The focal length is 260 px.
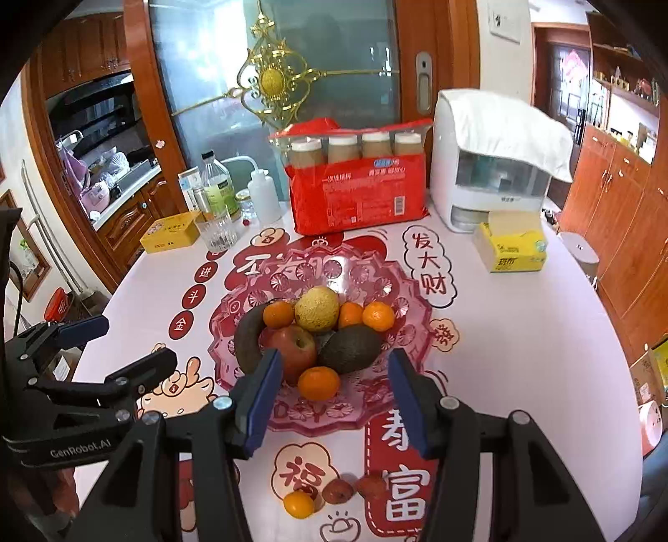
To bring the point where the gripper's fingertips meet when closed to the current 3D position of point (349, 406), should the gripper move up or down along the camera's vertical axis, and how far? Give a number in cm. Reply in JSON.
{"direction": "down", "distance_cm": 8.9}

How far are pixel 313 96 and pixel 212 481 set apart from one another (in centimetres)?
65.9

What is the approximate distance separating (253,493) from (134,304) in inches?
18.70

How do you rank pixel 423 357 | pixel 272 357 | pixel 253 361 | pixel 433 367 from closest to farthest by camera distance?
pixel 272 357 → pixel 423 357 → pixel 253 361 → pixel 433 367

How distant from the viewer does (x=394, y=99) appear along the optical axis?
47.0 cm

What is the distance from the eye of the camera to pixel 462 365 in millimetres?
306

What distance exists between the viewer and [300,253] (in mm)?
390

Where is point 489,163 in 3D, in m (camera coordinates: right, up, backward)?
(0.287, 0.230, -0.370)

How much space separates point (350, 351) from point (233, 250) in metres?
0.38

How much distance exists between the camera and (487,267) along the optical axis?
418 millimetres

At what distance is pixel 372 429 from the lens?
0.876ft

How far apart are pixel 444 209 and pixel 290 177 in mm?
318

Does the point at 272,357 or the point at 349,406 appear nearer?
the point at 272,357

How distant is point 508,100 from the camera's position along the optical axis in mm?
296

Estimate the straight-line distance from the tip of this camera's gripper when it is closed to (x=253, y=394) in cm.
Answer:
5.3

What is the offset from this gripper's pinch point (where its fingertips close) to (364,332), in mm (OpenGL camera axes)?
(33, -17, -164)

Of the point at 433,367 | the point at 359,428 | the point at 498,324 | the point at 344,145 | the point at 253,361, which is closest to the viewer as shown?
the point at 359,428

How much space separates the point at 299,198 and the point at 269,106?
0.28m

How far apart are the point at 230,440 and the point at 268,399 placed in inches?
1.16

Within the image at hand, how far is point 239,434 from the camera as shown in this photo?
2.73 inches

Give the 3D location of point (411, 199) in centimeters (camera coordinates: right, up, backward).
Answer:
(16.1, 18.4, -49.6)

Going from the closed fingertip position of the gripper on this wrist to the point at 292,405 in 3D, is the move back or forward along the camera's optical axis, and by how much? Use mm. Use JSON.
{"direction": "forward", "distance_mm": 130}

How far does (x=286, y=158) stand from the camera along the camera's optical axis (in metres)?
0.42

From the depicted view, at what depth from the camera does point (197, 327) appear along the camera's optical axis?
1.288ft

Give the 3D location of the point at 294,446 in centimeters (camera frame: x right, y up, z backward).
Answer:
(-4.9, -19.0, -25.9)

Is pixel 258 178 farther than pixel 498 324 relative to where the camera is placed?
Yes

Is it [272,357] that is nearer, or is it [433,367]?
[272,357]
